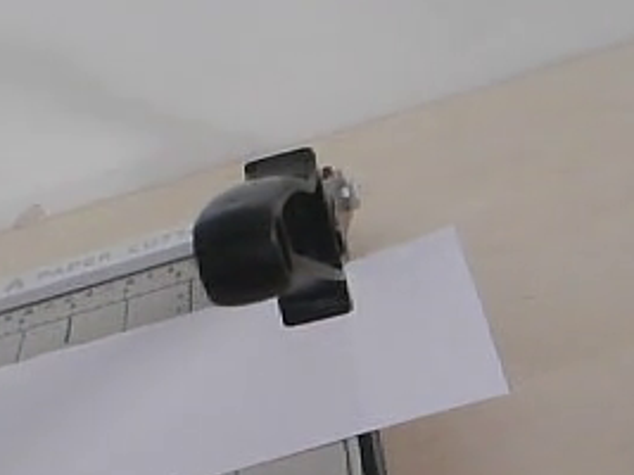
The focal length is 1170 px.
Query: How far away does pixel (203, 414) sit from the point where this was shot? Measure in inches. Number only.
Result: 17.1
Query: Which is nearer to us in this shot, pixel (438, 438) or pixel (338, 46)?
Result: pixel (438, 438)
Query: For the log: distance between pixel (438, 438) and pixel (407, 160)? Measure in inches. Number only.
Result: 8.6
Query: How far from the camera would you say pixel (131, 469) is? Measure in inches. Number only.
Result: 16.5
